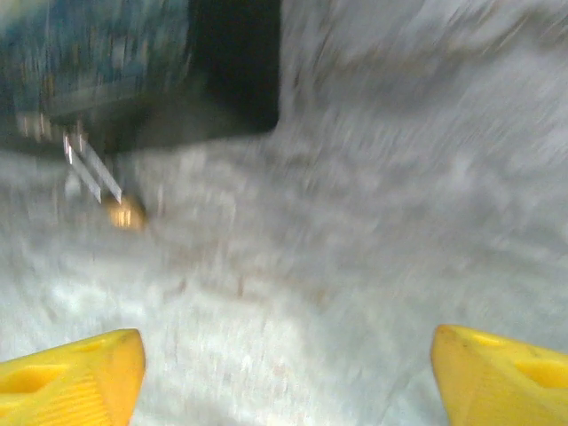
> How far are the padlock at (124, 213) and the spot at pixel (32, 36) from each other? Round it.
That's roughly 0.12 m.
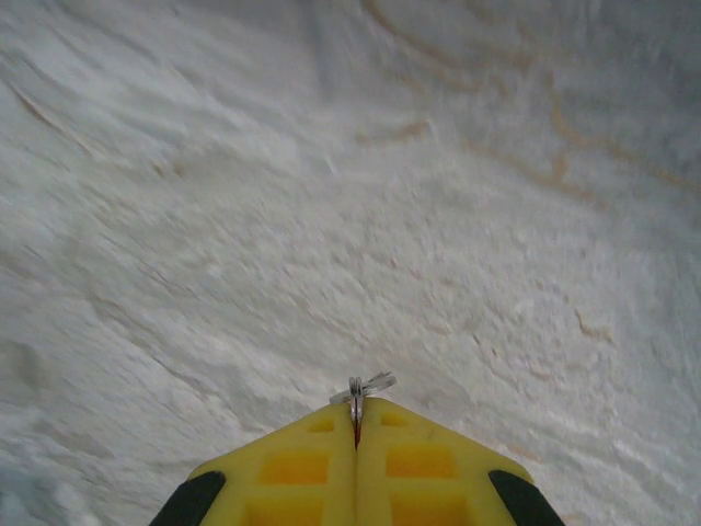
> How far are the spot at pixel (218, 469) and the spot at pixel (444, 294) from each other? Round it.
That's roughly 0.09 m.
